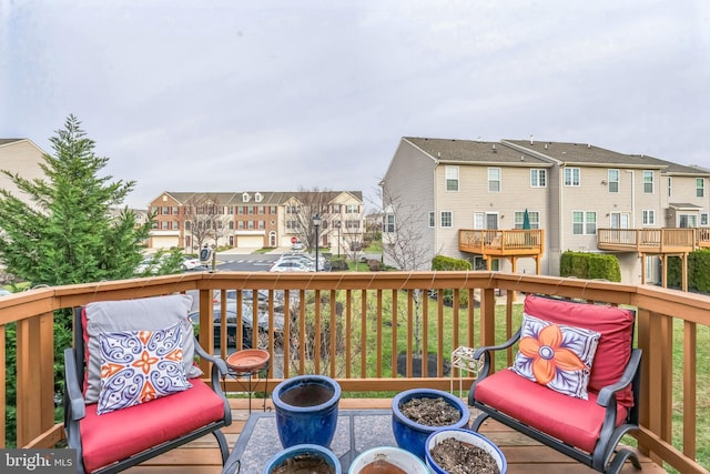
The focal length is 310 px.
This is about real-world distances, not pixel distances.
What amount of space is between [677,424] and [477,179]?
11.7 meters

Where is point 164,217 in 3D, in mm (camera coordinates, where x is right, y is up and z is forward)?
(-18880, 1982, 30797)

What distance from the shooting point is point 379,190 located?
43.3ft

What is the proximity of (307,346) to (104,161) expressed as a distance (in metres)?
4.13

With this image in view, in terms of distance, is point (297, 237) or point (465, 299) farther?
point (297, 237)

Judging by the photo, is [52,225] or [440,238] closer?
[52,225]

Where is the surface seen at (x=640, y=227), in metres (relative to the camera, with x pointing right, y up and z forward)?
(13.58, 0.47, 14.75)

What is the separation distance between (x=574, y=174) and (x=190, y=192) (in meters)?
33.5

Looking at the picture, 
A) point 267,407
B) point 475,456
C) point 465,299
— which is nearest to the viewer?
point 475,456

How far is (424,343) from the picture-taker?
2408 mm

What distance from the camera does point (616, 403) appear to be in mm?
1488

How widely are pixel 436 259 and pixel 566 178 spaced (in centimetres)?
744

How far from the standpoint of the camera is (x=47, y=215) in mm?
4305

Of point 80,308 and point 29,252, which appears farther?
point 29,252

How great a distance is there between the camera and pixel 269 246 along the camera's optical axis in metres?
34.4

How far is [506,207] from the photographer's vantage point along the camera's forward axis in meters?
13.9

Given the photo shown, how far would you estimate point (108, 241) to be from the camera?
409 centimetres

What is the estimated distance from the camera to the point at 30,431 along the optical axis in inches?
69.6

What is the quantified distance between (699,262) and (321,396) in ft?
62.1

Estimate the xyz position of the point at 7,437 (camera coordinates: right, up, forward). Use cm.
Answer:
(-275, -159, 245)

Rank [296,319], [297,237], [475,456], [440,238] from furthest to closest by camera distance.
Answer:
[297,237], [440,238], [296,319], [475,456]

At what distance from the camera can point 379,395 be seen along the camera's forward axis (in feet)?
11.0

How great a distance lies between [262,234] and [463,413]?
113 feet
